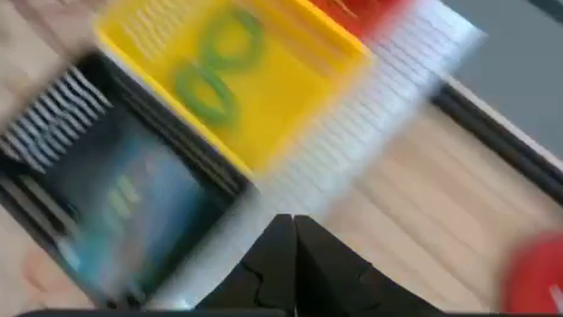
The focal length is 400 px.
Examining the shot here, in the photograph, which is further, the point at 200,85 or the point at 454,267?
the point at 454,267

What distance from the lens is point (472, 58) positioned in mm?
1327

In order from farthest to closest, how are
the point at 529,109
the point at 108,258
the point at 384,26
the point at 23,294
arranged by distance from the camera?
1. the point at 529,109
2. the point at 23,294
3. the point at 384,26
4. the point at 108,258

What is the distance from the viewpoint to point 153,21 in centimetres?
28.8

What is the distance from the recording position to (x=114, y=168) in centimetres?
29.1

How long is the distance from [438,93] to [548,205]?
16.2 centimetres

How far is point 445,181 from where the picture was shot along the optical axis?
432 mm

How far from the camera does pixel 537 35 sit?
1.347m

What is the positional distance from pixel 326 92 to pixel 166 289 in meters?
0.185

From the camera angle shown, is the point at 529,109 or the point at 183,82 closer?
the point at 183,82

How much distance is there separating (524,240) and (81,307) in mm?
461

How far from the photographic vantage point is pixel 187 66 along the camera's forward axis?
0.307 m

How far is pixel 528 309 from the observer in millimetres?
378

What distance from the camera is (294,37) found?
0.300 meters

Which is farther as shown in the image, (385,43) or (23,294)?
(23,294)

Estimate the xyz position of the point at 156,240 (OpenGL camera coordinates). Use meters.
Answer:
(-0.090, -0.058, -0.279)

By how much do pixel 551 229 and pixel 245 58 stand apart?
358 millimetres

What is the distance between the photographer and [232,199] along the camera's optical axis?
0.947ft

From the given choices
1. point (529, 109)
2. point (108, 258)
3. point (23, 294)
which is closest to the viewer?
point (108, 258)

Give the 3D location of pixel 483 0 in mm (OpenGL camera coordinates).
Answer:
(681, 531, -1377)

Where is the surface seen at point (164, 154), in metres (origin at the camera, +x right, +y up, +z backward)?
(-0.088, 0.003, -0.294)

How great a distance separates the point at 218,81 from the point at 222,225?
0.357 ft

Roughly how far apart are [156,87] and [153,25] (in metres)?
0.070
